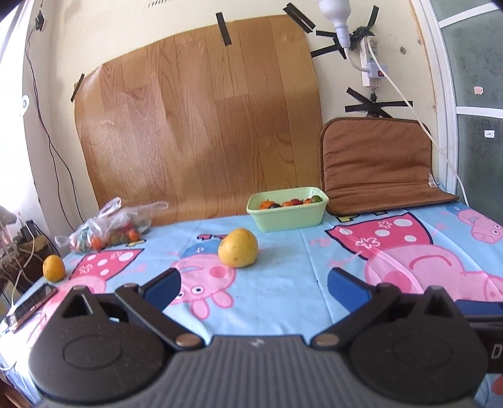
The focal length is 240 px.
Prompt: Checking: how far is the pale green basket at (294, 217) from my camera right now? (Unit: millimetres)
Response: 457 millimetres.

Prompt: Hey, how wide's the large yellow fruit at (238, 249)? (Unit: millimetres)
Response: 60 millimetres.

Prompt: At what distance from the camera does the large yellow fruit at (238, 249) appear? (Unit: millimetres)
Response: 345 millimetres.

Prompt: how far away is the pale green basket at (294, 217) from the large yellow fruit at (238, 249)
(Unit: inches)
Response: 6 inches.

